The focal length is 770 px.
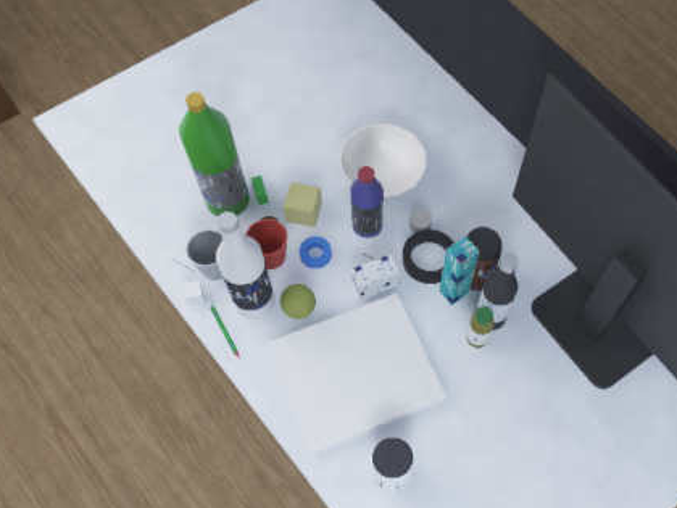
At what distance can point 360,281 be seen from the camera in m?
1.430

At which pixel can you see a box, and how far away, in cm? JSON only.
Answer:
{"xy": [376, 276], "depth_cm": 143.3}

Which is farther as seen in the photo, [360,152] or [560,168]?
[360,152]

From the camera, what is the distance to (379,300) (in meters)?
1.453

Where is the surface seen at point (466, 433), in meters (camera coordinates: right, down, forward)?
(0.229, 0.320, 1.345)

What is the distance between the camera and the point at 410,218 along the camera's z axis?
1530 mm

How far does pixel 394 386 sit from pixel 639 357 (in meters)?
0.467

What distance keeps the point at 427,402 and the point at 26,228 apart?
1825 mm

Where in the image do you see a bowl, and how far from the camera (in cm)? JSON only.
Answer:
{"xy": [386, 155], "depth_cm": 162.6}

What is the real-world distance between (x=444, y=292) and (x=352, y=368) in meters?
0.232

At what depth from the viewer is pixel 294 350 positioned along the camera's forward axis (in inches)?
55.65

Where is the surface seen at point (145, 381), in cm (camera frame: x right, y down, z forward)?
(-58.4, 39.1, 242.2)

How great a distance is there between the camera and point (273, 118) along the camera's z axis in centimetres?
168.8

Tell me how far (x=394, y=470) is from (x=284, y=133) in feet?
2.577

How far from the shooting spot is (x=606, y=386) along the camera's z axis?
1361 millimetres

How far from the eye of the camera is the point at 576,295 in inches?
57.07

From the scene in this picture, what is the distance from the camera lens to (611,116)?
1331 millimetres
